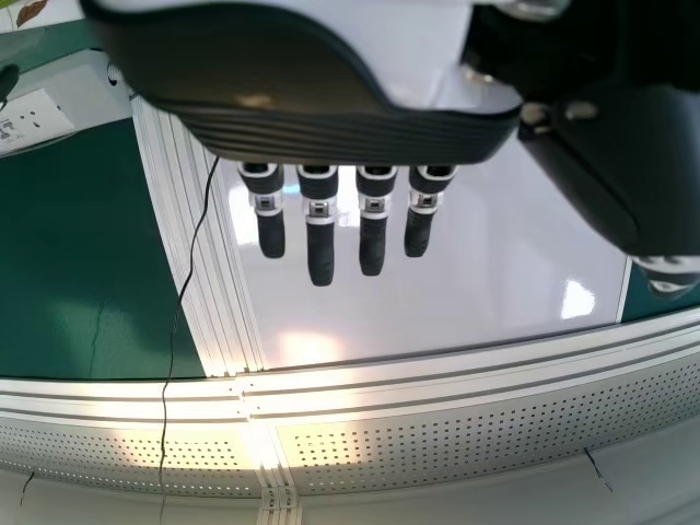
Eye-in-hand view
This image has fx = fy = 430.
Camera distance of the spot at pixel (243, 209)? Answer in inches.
Around 22.8 in.
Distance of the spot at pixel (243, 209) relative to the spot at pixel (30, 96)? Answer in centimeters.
Best guess: 32.6 cm.
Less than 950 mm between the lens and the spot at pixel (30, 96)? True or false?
true
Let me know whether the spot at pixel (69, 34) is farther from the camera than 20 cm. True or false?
true
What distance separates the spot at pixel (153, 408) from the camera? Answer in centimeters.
It's 71.5 cm away.
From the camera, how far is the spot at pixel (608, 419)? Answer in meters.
Depth: 0.788 m.
